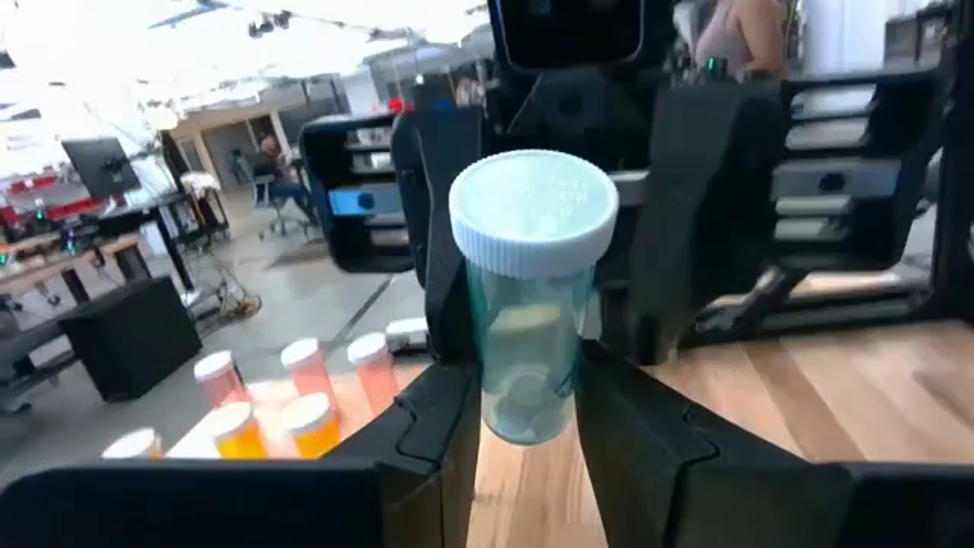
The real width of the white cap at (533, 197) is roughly 2.5 cm.
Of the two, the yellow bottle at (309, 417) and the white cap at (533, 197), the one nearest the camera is the white cap.
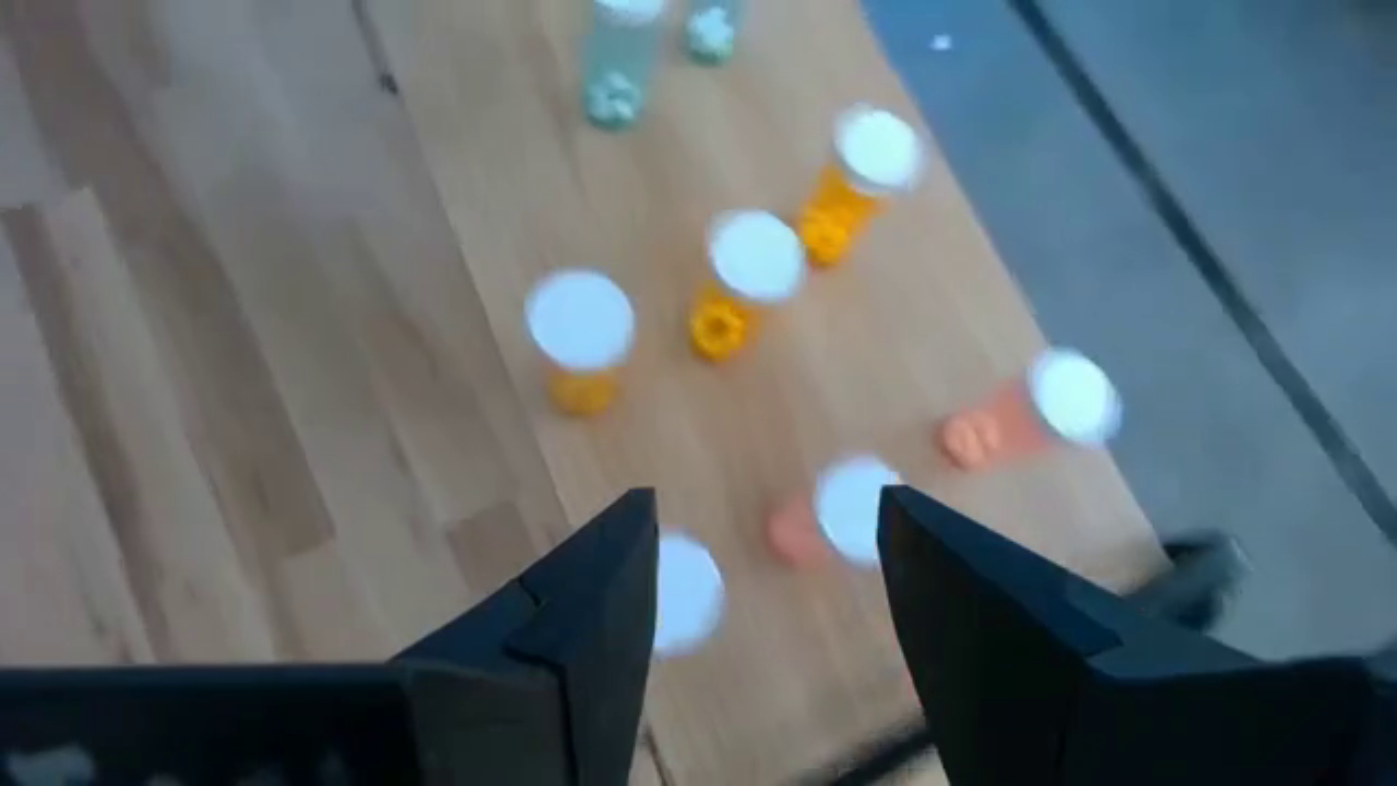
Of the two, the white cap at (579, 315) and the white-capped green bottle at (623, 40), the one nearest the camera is the white cap.
